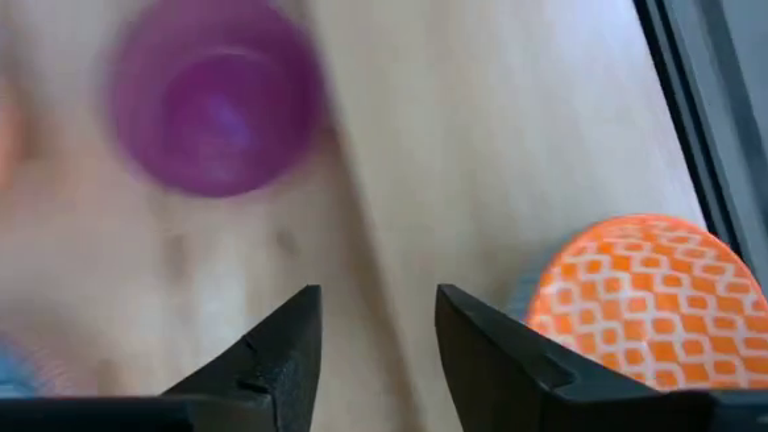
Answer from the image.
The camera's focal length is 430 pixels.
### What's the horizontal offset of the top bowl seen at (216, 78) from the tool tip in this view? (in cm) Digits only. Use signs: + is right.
-10

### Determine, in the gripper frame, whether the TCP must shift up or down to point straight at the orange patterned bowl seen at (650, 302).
down

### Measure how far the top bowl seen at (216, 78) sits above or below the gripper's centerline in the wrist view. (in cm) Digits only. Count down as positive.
-6

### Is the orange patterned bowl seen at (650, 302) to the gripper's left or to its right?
right

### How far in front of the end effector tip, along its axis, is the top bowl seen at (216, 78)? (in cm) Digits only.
20

